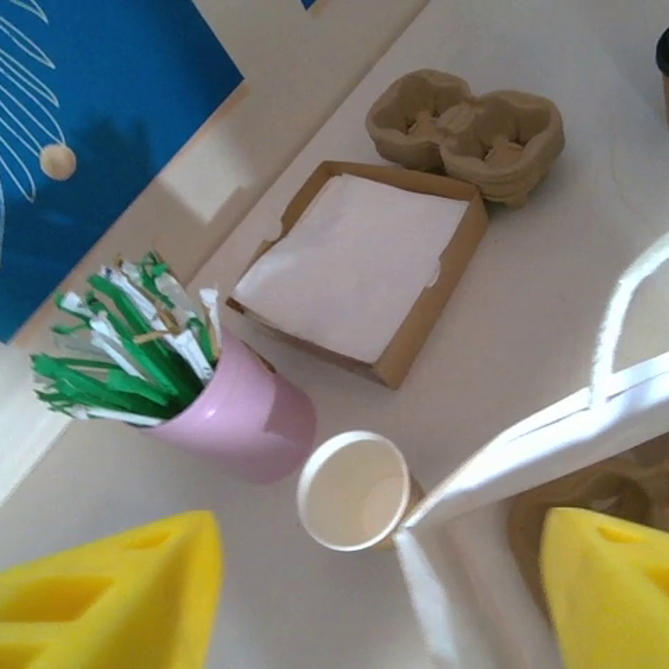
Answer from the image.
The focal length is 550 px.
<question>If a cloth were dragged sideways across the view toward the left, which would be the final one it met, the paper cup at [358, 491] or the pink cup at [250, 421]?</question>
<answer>The pink cup</answer>
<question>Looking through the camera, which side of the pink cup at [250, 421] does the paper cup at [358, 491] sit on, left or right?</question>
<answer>Right</answer>
